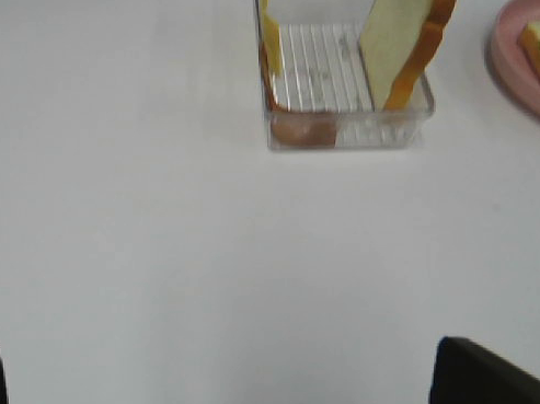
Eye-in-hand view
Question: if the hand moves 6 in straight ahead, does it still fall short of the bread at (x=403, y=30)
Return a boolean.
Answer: true

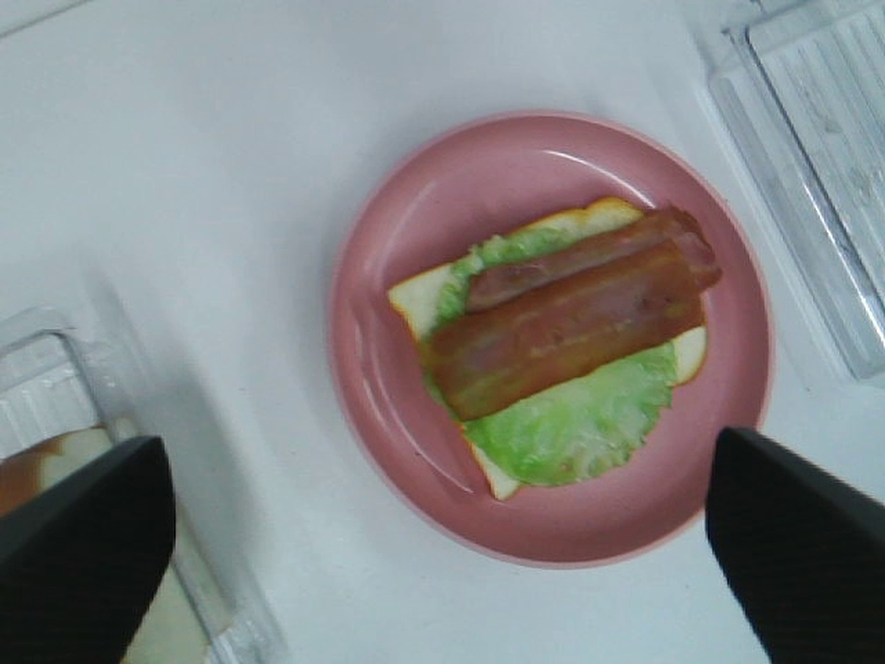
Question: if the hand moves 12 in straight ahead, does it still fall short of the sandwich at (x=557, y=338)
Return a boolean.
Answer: false

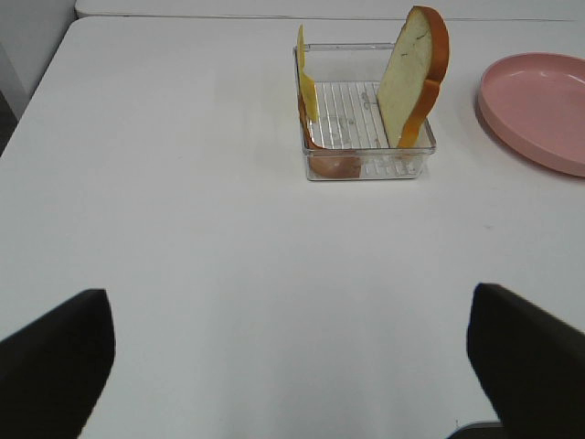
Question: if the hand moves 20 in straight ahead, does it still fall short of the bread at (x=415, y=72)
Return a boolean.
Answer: false

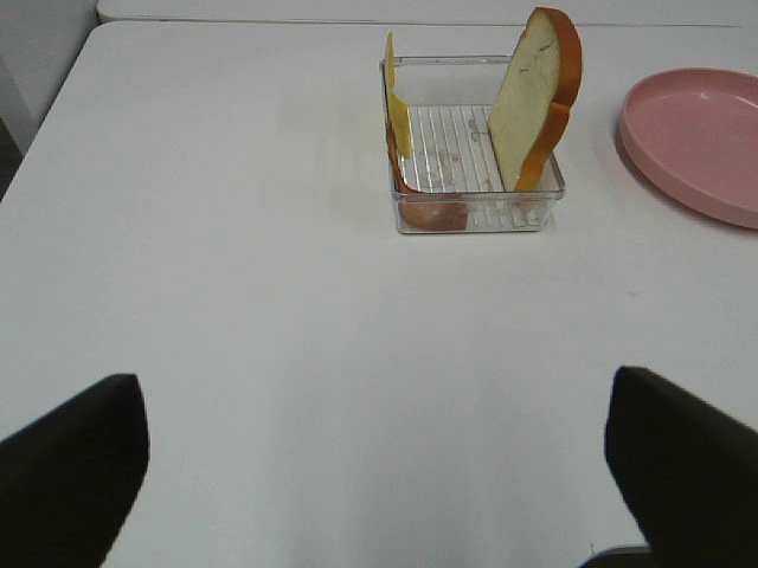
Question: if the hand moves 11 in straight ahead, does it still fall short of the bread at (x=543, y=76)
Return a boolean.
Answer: true

